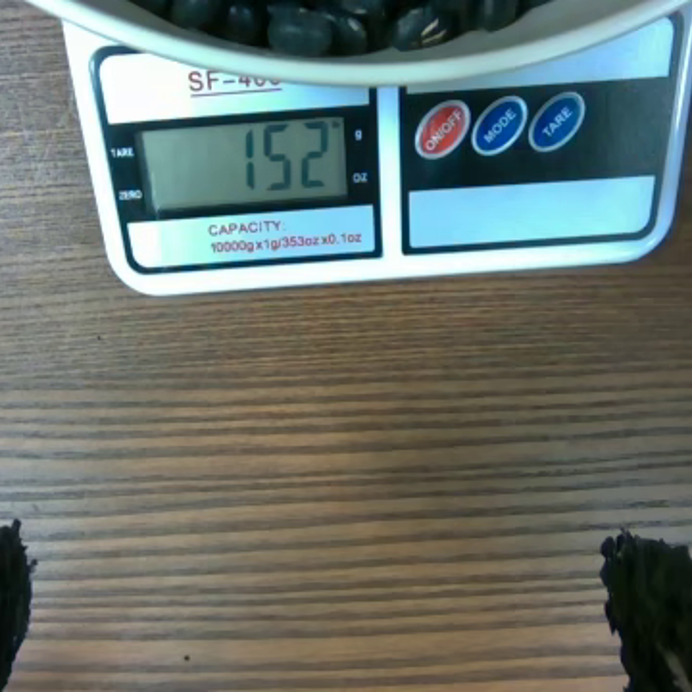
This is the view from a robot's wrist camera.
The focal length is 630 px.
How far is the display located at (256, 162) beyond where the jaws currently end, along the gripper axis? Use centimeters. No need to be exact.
about 9 centimeters

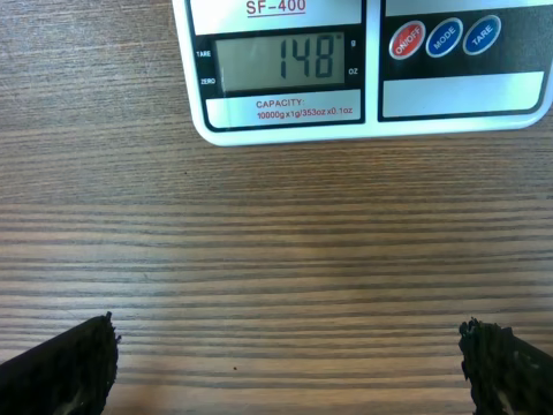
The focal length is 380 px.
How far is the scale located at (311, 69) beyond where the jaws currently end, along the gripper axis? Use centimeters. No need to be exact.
about 9 centimeters

